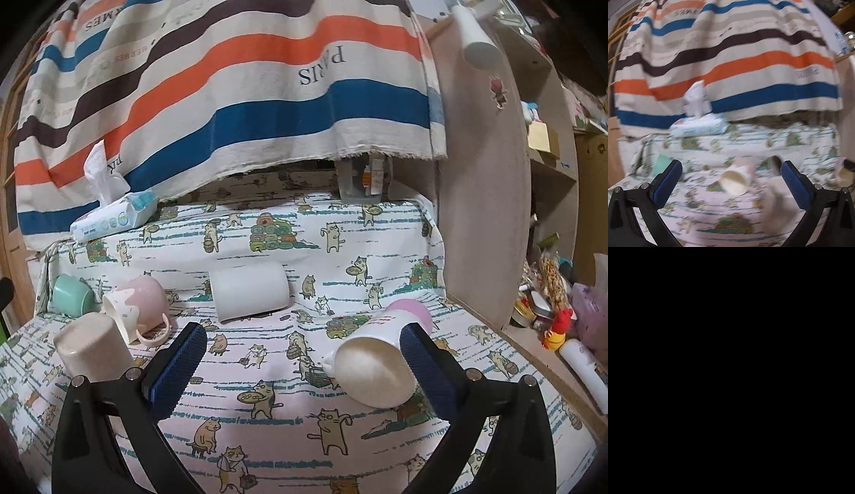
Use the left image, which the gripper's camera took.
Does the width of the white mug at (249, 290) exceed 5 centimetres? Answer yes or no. Yes
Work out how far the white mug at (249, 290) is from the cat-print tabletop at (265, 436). The actual distance between the white mug at (249, 290) and the cat-print tabletop at (265, 436) is close to 20.1 centimetres.
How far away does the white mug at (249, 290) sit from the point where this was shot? The estimated depth of the white mug at (249, 290) from the camera is 31.7 centimetres.
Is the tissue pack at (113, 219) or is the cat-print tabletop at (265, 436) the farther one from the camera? Of the tissue pack at (113, 219) and the cat-print tabletop at (265, 436), the one farther from the camera is the tissue pack.
